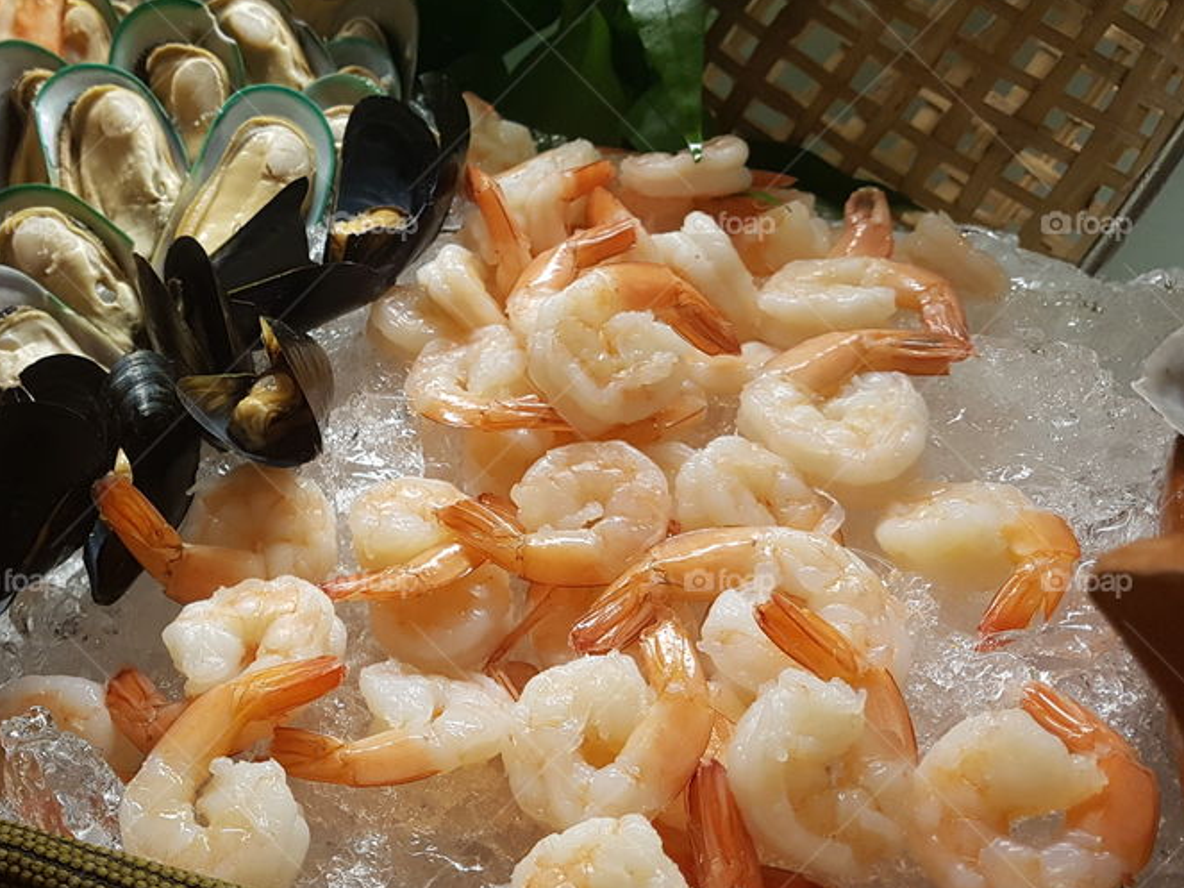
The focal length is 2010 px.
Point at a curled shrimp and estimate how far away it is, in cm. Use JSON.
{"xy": [738, 595], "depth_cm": 45.8}
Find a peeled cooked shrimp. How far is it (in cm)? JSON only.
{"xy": [822, 753], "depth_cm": 42.0}
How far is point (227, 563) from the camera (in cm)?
49.2
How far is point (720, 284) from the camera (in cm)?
56.5
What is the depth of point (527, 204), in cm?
60.4
